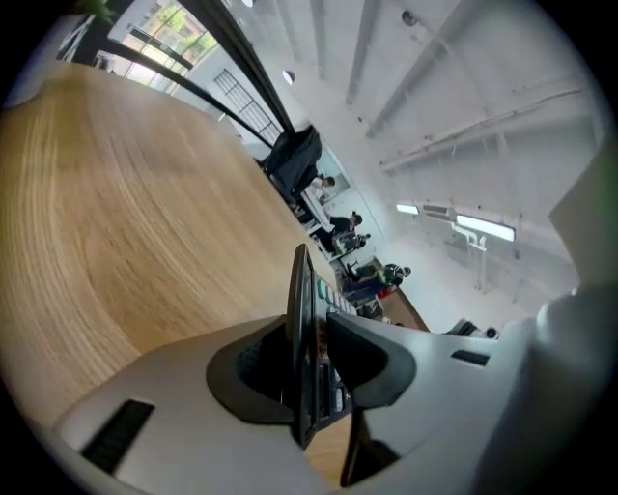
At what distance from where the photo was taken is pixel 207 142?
281 mm

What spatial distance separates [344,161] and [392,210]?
2.67 m

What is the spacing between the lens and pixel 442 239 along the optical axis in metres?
3.17

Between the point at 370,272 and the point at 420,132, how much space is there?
3.89 m

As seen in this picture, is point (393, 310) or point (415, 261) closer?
point (393, 310)

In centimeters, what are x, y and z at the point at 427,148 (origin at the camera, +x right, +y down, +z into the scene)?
(251.1, -202.7, 222.1)

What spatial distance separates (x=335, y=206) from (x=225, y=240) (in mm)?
5913

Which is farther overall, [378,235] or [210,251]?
[378,235]

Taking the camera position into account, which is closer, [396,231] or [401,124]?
[401,124]

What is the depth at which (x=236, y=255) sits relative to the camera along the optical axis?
0.698 feet

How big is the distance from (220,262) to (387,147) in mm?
5632

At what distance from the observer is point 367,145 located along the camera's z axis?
452.9 cm

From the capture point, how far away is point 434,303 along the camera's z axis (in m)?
2.60

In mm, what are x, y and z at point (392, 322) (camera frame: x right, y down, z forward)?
(1986, 1824, 2910)

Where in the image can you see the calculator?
(300, 276)

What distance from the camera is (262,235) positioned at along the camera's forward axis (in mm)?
308

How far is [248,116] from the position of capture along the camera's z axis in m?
4.35

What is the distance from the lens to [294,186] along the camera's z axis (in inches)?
50.00
